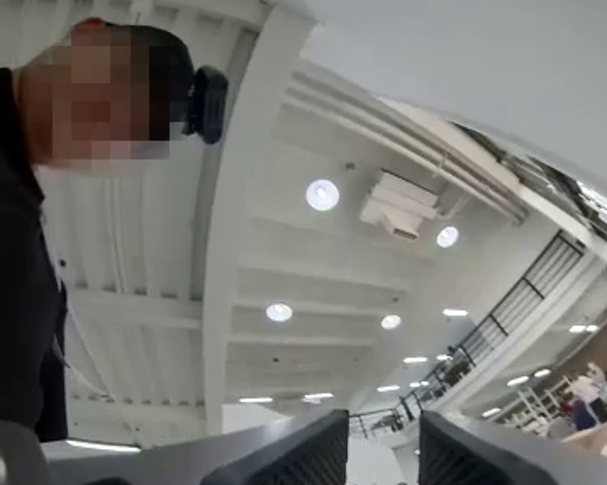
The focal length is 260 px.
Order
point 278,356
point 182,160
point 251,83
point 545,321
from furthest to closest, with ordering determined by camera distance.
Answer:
point 278,356, point 545,321, point 182,160, point 251,83

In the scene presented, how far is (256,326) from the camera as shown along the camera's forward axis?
596.4 centimetres

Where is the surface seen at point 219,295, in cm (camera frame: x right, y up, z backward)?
(-61.0, -36.6, -184.7)

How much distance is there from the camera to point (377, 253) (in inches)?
219.37

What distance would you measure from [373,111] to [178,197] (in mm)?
2984

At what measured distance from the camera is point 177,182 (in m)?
1.671

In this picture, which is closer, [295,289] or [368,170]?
[368,170]

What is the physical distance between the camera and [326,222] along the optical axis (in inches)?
197.58

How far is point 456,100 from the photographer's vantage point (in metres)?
1.149

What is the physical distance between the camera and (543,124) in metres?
0.648

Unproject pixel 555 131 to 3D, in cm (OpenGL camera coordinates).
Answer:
(84.8, 45.4, -61.3)

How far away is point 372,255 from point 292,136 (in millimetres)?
2975

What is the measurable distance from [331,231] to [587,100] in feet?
15.755

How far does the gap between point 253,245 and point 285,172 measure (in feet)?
4.928

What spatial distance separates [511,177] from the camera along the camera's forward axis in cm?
390.4

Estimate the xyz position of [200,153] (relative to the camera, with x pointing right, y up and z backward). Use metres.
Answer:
(-0.642, 0.550, -1.609)

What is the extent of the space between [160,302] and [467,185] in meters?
5.015

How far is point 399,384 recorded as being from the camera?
6441mm

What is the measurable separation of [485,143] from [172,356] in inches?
210.75

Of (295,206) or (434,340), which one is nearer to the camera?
(295,206)

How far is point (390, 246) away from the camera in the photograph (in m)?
5.526

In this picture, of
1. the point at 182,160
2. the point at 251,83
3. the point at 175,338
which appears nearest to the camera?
the point at 251,83
